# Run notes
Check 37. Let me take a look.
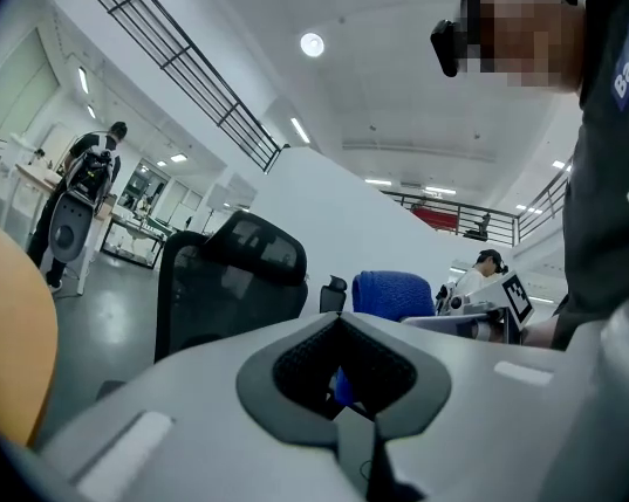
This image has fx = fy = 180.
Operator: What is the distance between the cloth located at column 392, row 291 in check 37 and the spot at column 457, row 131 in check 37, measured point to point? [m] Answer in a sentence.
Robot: It comes to 6.04 meters.
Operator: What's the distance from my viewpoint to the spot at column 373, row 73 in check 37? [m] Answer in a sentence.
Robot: I'd say 3.00 meters.
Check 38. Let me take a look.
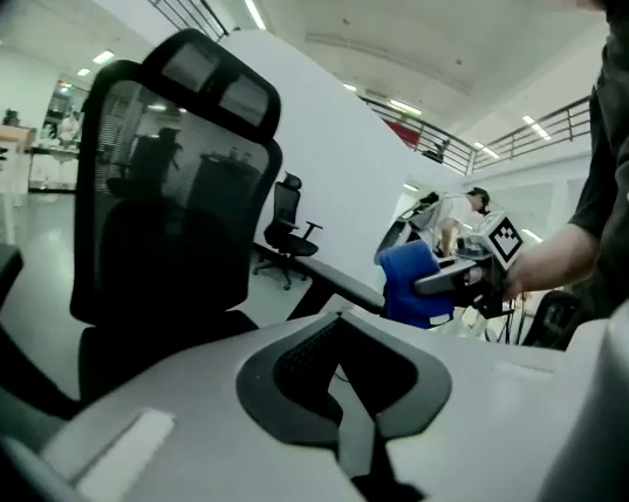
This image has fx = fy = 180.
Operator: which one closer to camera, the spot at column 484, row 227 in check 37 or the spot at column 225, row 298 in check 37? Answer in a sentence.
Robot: Pretty sure it's the spot at column 225, row 298 in check 37.
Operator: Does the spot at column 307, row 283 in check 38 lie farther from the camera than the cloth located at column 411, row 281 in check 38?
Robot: yes
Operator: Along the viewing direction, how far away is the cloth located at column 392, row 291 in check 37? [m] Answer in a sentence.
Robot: It's roughly 0.17 meters from the lens.
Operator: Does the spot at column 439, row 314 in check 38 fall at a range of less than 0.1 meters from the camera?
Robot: no
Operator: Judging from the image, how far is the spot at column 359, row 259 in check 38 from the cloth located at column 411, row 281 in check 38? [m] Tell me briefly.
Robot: Straight line: 2.14 meters.
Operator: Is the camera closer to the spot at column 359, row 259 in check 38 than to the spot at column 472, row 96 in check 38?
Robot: yes
